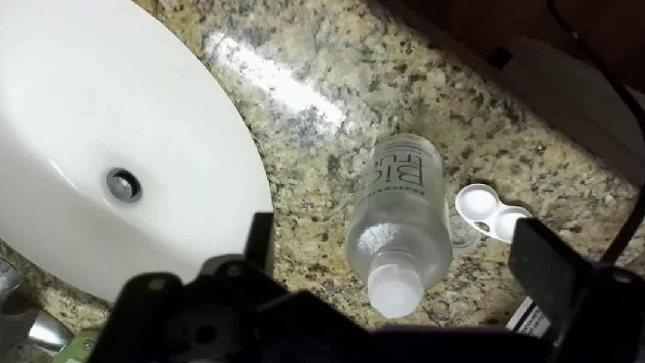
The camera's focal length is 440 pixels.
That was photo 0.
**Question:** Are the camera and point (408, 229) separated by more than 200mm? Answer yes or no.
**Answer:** Yes

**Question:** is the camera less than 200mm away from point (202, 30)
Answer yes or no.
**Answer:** No

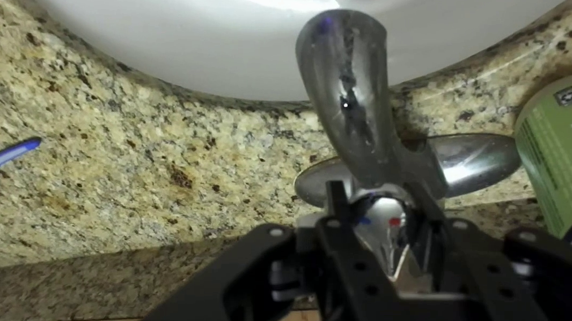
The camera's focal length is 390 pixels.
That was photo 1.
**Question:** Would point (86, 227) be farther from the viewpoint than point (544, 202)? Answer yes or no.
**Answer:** Yes

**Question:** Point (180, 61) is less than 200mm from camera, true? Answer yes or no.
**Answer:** No

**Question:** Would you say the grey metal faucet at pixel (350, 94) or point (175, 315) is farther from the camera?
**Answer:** The grey metal faucet at pixel (350, 94)

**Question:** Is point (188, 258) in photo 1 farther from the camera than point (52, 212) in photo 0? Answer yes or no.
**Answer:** No

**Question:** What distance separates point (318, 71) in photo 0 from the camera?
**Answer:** 332mm

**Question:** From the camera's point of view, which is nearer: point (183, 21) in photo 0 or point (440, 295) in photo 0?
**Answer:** Point (183, 21) in photo 0

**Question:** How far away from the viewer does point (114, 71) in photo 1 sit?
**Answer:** 290mm

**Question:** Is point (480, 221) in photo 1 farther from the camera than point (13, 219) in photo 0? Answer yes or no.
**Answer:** No

